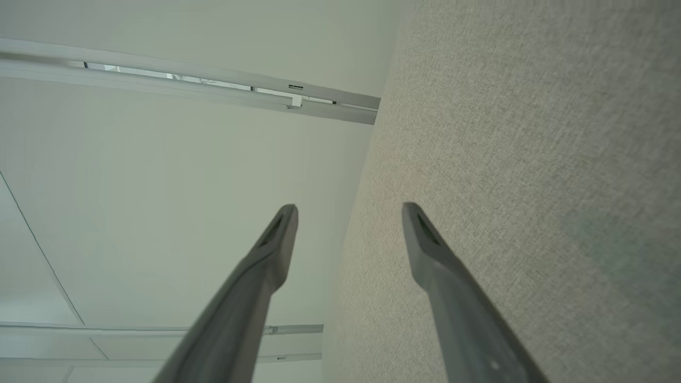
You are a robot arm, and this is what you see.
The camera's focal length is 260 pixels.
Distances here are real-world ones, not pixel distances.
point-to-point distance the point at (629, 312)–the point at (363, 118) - 26.6 inches
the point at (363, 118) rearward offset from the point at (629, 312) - 24.8 inches
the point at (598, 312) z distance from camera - 4.1 inches
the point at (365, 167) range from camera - 17.5 inches
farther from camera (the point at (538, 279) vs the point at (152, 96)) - the point at (152, 96)
